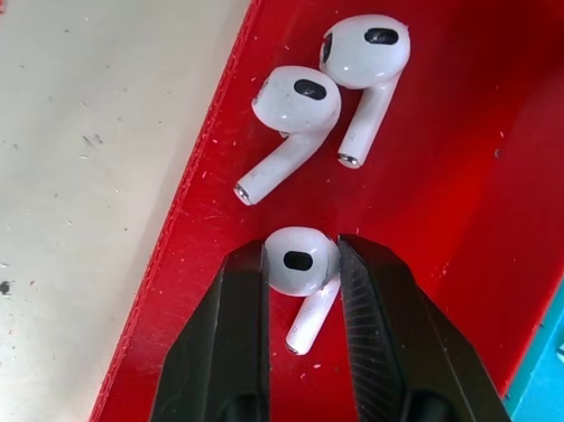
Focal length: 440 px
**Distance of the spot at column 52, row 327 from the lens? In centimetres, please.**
11.6 centimetres

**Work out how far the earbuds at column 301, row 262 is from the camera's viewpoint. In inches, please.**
3.8 inches

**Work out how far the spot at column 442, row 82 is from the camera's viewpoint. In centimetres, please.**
11.8 centimetres

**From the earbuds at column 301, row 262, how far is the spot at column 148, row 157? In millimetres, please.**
47 millimetres

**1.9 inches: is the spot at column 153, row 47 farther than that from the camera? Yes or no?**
yes

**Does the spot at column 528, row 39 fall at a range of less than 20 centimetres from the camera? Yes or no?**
yes

